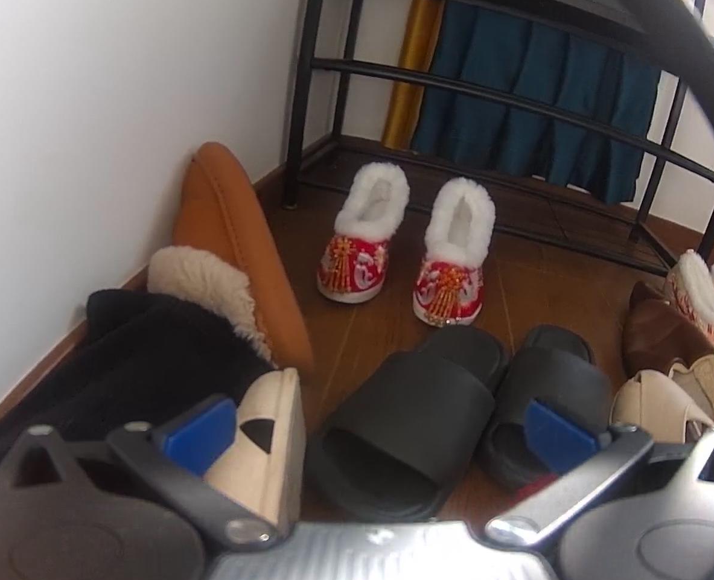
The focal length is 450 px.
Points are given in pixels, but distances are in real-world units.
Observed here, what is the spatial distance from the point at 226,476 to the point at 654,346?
1.605 ft

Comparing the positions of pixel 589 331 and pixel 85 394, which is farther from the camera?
pixel 589 331

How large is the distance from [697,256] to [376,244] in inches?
22.22

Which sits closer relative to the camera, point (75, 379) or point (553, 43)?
point (75, 379)

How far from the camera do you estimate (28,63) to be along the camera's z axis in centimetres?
19.8

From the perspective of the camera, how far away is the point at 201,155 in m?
0.420

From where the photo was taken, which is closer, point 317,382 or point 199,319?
point 199,319

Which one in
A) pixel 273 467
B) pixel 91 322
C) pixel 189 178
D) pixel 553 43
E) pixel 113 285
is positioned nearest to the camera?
pixel 273 467

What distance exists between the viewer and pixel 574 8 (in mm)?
523

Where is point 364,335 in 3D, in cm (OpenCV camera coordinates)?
(0.8, 4.9, 48.3)

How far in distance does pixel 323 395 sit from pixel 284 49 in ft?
1.665

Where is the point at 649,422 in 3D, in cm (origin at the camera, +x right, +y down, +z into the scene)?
(26.2, 12.0, 32.8)

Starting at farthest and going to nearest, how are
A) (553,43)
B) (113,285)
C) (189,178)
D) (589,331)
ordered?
(553,43)
(589,331)
(189,178)
(113,285)

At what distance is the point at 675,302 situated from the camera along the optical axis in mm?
608

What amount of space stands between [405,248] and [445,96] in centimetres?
44.8

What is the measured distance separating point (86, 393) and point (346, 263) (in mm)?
315

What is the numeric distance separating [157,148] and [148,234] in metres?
0.083

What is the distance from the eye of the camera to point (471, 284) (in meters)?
0.526

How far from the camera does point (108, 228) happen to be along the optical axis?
336mm

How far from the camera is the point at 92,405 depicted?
24.0 centimetres

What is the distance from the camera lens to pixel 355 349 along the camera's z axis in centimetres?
46.2

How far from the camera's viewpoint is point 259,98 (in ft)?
1.875

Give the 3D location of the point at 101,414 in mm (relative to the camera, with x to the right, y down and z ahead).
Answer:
(-160, 77, 239)
